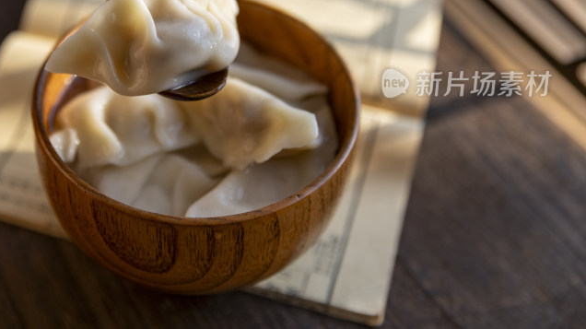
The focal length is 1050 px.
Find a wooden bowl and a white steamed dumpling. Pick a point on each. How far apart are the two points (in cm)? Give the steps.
Wooden bowl: at (206, 237), depth ≈ 32.8 cm
White steamed dumpling: at (153, 36), depth ≈ 35.7 cm
Offset across the image ≈ 6.6 cm
Depth offset = 35.7 − 32.8 = 2.9 cm
Straight-line distance = √(offset across the image² + depth offset²) = √(6.6² + 2.9²) = 7.2 cm
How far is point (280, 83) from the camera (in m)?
0.399
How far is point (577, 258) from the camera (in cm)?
41.0
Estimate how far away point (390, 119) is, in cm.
45.8
